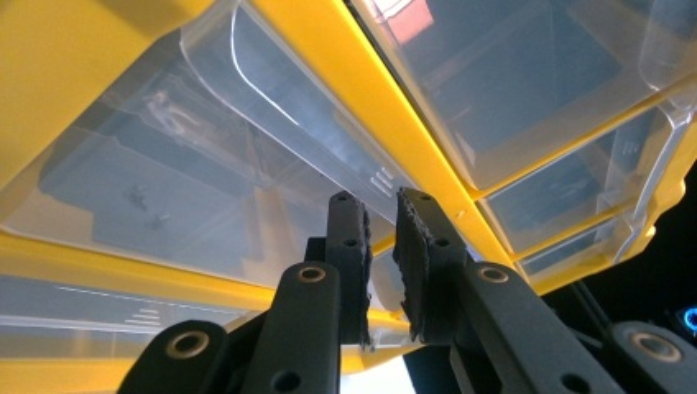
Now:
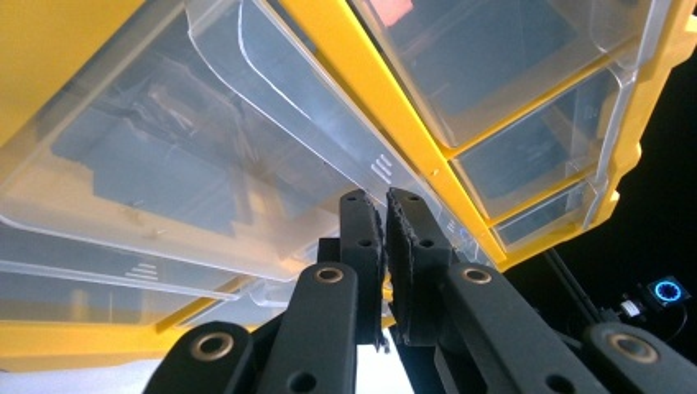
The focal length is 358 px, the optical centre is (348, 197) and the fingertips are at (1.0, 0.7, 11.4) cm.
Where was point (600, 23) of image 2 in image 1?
[652, 59]
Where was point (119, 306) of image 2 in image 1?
[122, 340]
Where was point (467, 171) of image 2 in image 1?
[494, 210]
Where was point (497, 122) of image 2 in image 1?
[530, 163]
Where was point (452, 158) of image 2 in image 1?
[479, 199]
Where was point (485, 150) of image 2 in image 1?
[515, 190]
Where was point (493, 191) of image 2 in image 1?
[520, 226]
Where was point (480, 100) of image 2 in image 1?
[514, 141]
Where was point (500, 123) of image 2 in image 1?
[533, 165]
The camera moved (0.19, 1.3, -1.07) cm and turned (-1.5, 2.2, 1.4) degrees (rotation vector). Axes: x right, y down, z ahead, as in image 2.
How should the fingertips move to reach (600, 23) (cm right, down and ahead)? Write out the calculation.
In image 1: (652, 59)
Lens distortion: small
Without the rotation = (652, 59) rotated by (1.5, -2.2, -1.4) degrees = (629, 45)
Disparity in x = 629 − 600 = 29 px
Pixels from centre = 629 − 348 = 281 px
Depth = (focal length × move right − pixels from centre × move ahead) / disparity = (358 × 0.19 − 281 × (-1.07)) / 29 = (68.02 − (-300.67)) / 29 = 368.69 / 29 = 12.7 cm
Right of the camera = (x − centre x) × depth / focal length = (600 − 348) × 12.7 / 358 = 8.9 cm
Down from the camera = (y − centre y) × depth / focal length = (23 − 197) × 12.7 / 358 = -6.2 cm
Offset = (right, down, depth) − fingertips = (8.9, -6.2, 12.7) − (1.0, 0.7, 11.4) = (7.9, -6.9, 1.3) cm
Between the fingers? no
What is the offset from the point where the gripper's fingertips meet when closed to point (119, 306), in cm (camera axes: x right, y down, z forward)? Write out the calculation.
In image 1: (122, 340)
Lens distortion: small
Without the rotation = (122, 340) rotated by (1.5, -2.2, -1.4) degrees = (108, 338)
Disparity in y = 338 − 306 = 32 px
Pixels from centre = 338 − 197 = 141 px
Depth = (focal length × move down − pixels from centre × move ahead) / disparity = (358 × 1.3 − 141 × (-1.07)) / 32 = (465.4 − (-150.87)) / 32 = 616.27 / 32 = 19.3 cm
Right of the camera = (x − centre x) × depth / focal length = (119 − 348) × 19.3 / 358 = -12.3 cm
Down from the camera = (y − centre y) × depth / focal length = (306 − 197) × 19.3 / 358 = 5.9 cm
Offset = (right, down, depth) − fingertips = (-12.3, 5.9, 19.3) − (1.0, 0.7, 11.4) = (-13.3, 5.2, 7.9) cm
Between the fingers? no
